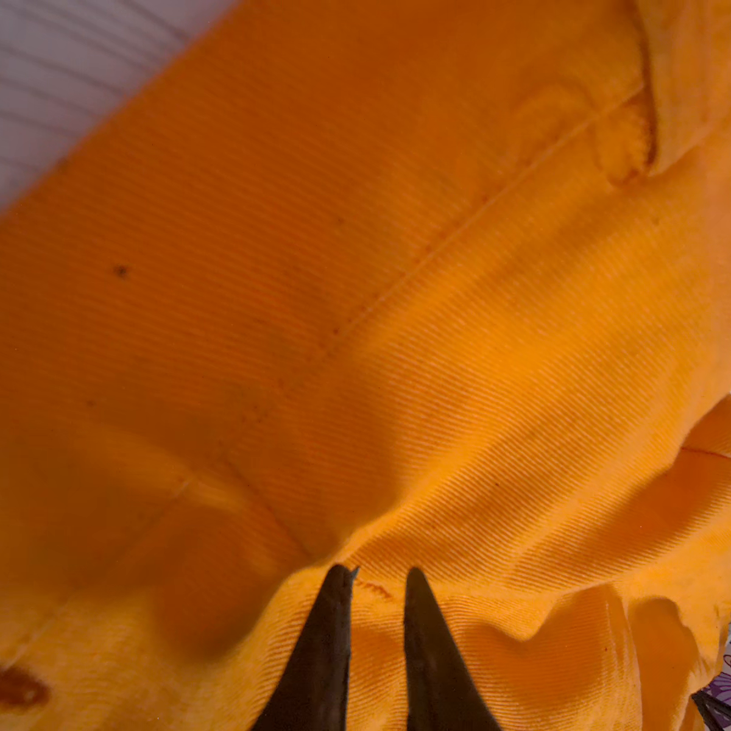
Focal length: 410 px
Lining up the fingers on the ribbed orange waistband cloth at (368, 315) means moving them zero centimetres to the left and six centimetres up.
